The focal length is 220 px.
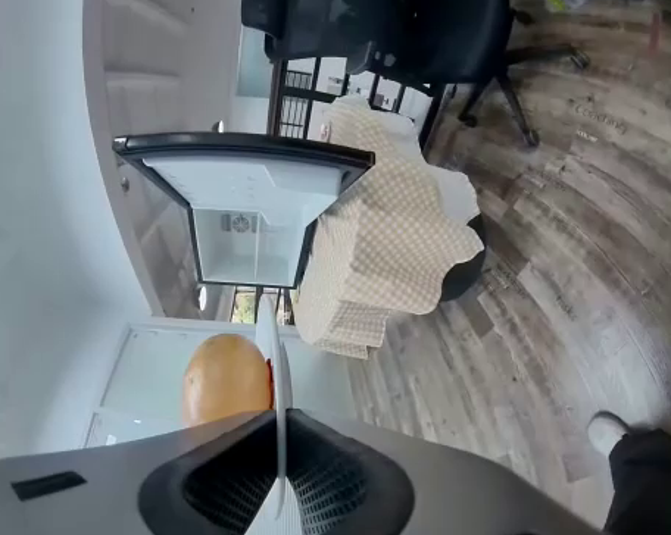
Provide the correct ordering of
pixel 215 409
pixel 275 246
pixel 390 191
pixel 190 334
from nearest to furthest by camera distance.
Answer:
pixel 215 409 → pixel 390 191 → pixel 275 246 → pixel 190 334

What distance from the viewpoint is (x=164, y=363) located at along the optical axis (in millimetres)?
1598

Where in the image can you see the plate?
(277, 369)

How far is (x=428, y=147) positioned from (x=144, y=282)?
2.680 metres

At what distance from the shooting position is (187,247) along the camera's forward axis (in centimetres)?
388.4

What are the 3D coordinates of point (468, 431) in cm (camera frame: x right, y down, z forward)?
(68.8, 75.1, 86.4)

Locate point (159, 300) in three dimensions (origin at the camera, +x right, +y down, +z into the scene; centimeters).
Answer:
(-199.3, 33.0, 202.7)

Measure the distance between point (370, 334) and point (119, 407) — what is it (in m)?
2.230

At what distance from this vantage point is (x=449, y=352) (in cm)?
111.8

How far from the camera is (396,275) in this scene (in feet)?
1.928

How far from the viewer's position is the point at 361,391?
1.864 meters

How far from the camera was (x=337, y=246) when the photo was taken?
643 millimetres

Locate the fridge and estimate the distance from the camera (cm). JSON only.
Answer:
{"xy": [242, 224], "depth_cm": 99.1}

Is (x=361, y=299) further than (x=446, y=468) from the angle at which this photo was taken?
Yes

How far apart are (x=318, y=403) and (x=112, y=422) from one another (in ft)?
6.271

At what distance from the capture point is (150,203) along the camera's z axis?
276.5 cm

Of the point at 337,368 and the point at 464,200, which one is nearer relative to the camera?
the point at 464,200

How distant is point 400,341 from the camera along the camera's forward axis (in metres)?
1.518

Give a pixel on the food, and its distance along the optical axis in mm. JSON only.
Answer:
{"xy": [227, 378], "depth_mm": 107}

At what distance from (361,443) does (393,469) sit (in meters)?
0.018
